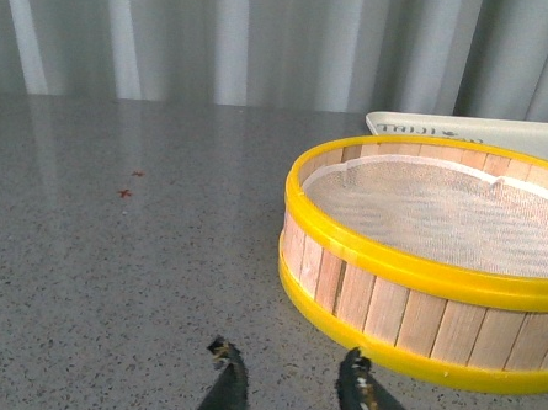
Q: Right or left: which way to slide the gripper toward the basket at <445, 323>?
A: right
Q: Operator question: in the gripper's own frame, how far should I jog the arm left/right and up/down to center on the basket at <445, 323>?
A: right by 3.5 inches and down by 2.7 inches
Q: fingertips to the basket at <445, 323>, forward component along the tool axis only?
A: 4.5 inches
